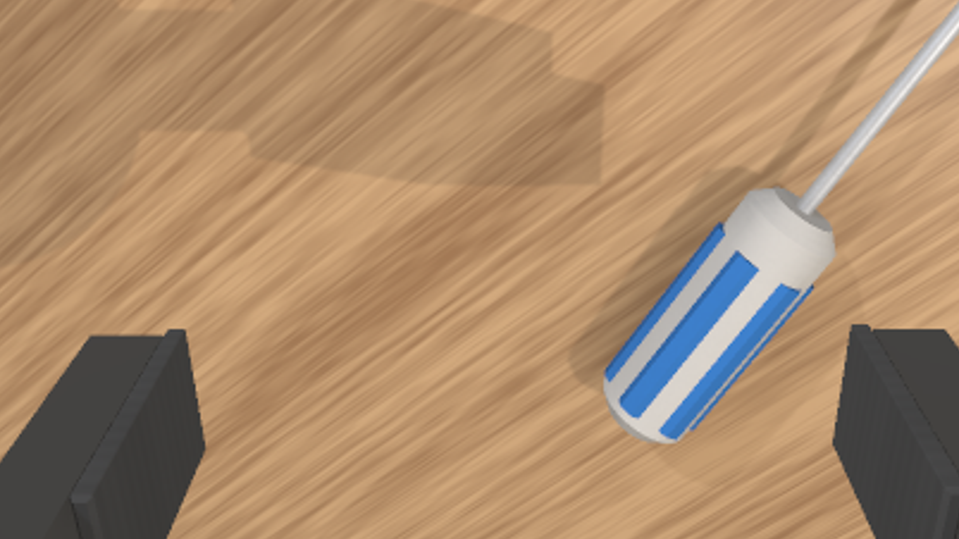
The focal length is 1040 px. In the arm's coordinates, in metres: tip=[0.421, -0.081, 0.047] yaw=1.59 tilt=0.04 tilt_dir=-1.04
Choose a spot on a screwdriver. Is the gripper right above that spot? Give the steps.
Screwdriver: at (778, 239)
Spot straight below the gripper: (531, 164)
Error right in the image ≈ 0.040 m
Error up in the image ≈ -0.006 m
Image right, in the arm's axes = (cos(yaw), sin(yaw)) = (cos(1.59), sin(1.59)) = (-0.019, 1.000)
Image up, in the arm's axes = (-sin(yaw), cos(yaw)) = (-1.000, -0.019)
Move = error right × image right + error up × image up = 0.040 × (-0.019, 1.000) + (-0.006) × (-1.000, -0.019) = (0.005, 0.040) m
New position = tip + move = (0.421, -0.081) + (0.005, 0.040) = (0.426, -0.041) m
Length of the move = √(0.005² + 0.040²) = 0.040 m
Lined up (within 0.02 m)? 0.040 ≥ 0.02, so no
